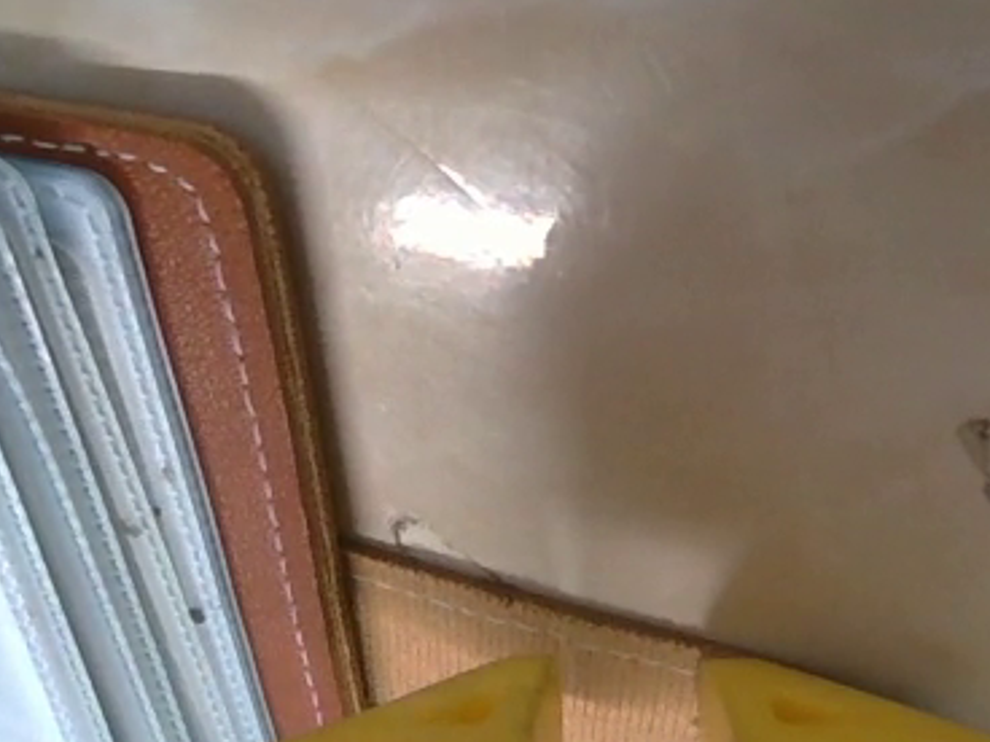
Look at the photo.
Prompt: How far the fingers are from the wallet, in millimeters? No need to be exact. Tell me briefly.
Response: Distance from the fingertips to the wallet: 50 mm.

